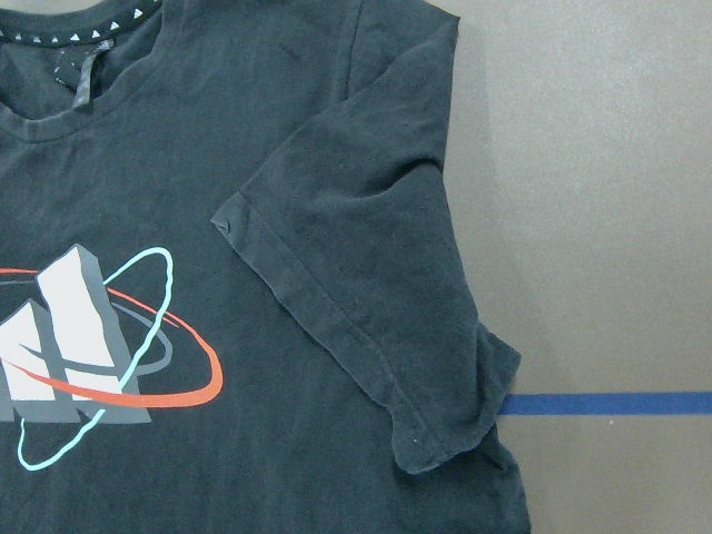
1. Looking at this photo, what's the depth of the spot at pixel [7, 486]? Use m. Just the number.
0.325
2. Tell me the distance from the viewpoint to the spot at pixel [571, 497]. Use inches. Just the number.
9.3
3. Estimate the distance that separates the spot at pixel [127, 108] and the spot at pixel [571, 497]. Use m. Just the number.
0.347
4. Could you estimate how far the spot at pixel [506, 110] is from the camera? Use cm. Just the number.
27.5
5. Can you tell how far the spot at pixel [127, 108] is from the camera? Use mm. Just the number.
344
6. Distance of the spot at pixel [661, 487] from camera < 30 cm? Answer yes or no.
Yes.
